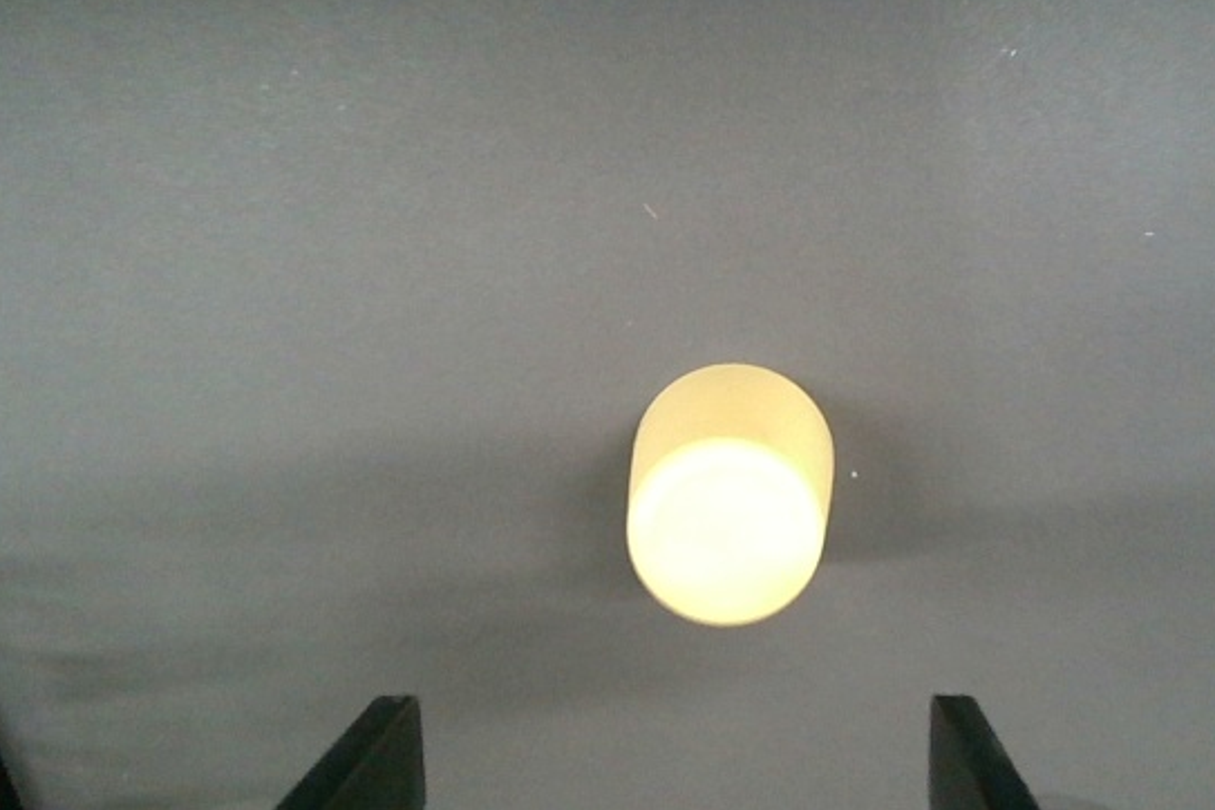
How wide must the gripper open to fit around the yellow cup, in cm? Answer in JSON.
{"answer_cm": 6.0}

